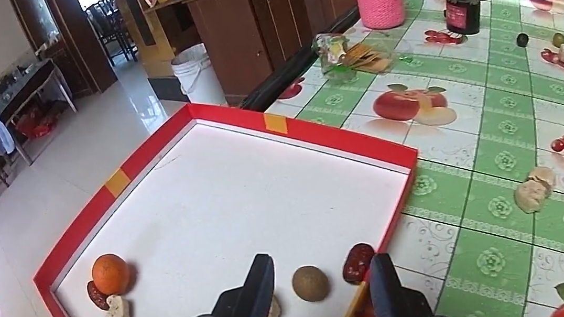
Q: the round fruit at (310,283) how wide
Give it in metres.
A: 0.024 metres
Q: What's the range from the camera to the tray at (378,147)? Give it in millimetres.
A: 253 millimetres
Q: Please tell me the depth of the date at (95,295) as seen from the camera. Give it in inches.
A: 7.9 inches
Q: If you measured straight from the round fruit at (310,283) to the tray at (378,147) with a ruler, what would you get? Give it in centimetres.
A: 12.1 centimetres
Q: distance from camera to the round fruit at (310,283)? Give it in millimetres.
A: 190 millimetres
